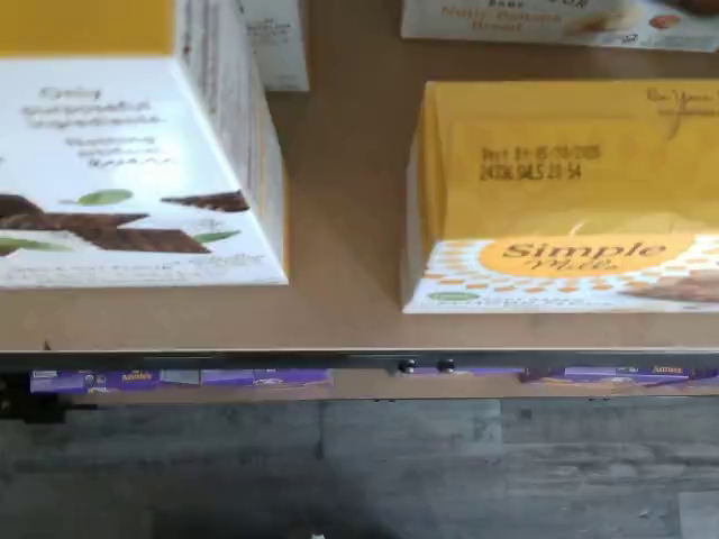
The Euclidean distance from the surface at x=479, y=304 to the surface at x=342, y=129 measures 11 cm.
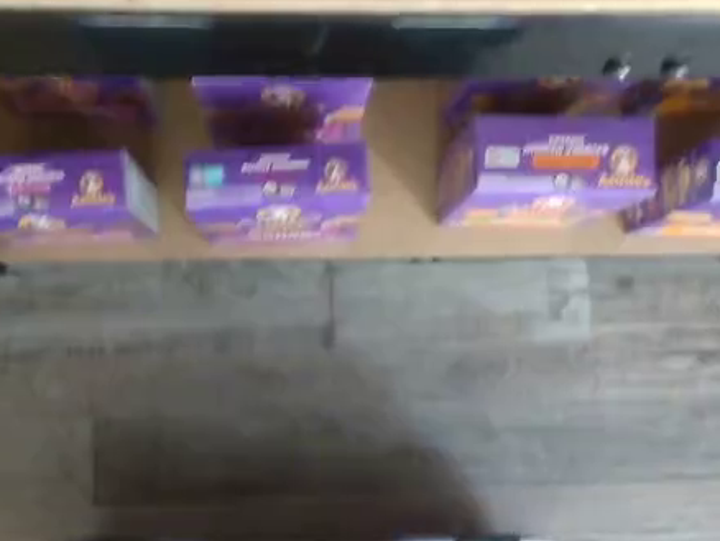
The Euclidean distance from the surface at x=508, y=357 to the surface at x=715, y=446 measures 23 cm.
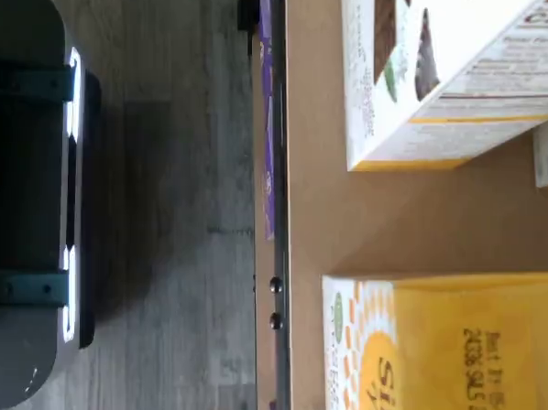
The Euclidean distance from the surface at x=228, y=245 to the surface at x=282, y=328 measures 70 cm.
